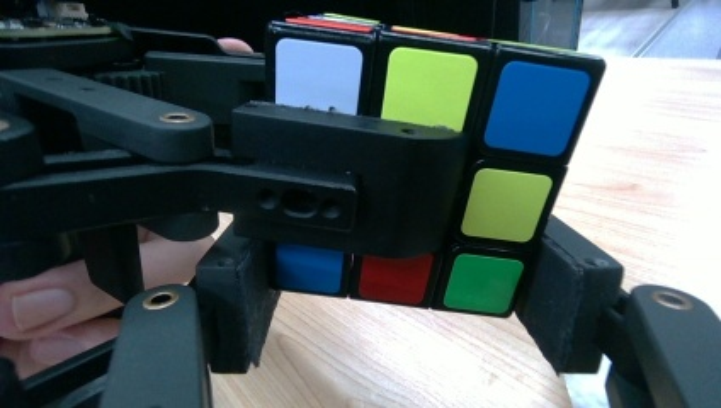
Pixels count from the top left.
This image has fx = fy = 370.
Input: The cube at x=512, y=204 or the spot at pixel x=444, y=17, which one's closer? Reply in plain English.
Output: Of the spot at pixel x=444, y=17 and the cube at x=512, y=204, the lower depth value goes to the cube at x=512, y=204.
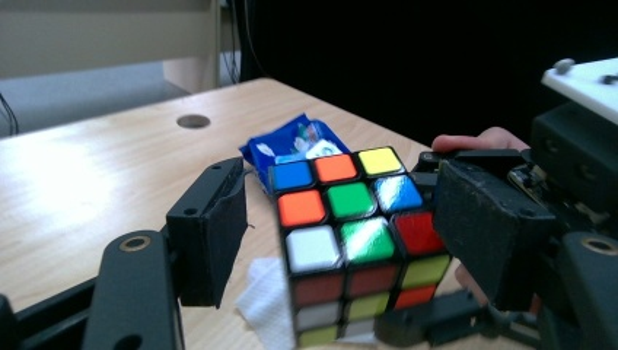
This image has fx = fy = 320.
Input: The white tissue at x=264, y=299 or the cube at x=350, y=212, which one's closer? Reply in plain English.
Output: Of the cube at x=350, y=212 and the white tissue at x=264, y=299, the lower depth value goes to the cube.
